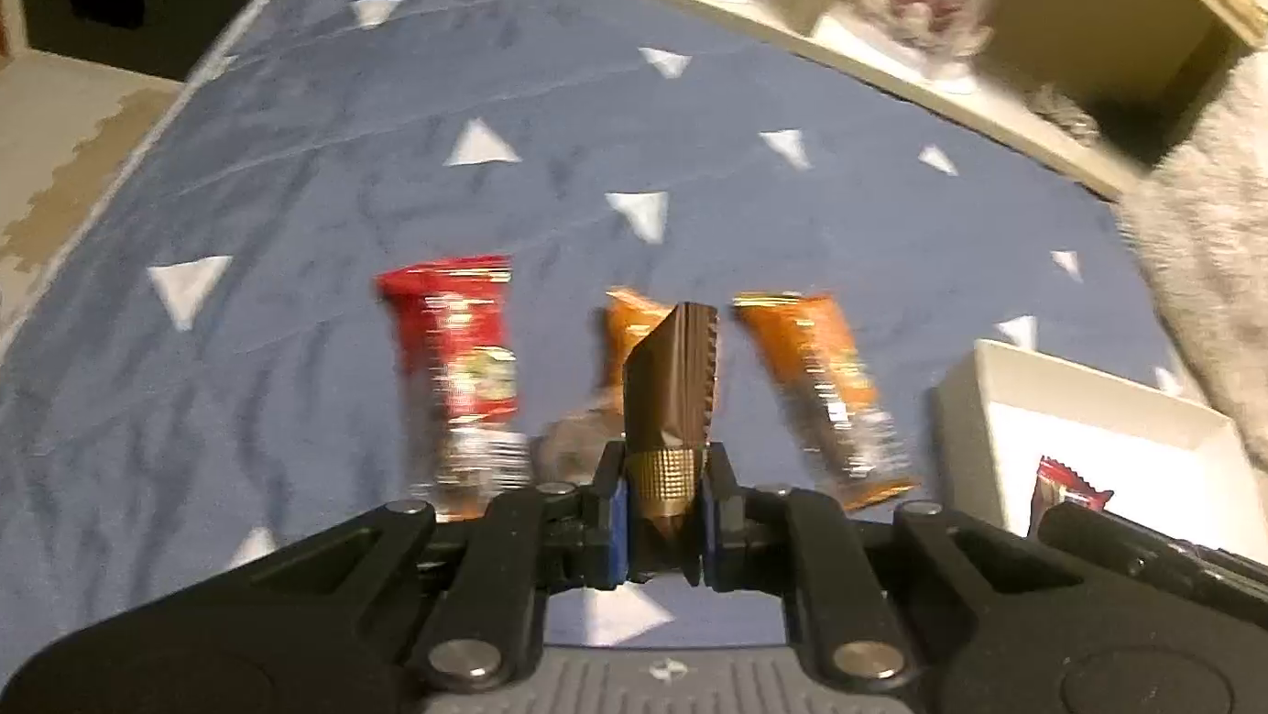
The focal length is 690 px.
the brown snack packet at column 803, row 335 aperture needed: 4.6 centimetres.
physical length of the brown snack packet at column 803, row 335: 12.7 centimetres.
the brown snack packet at column 803, row 335/the white box at column 1174, row 464 farther from lens: The white box.
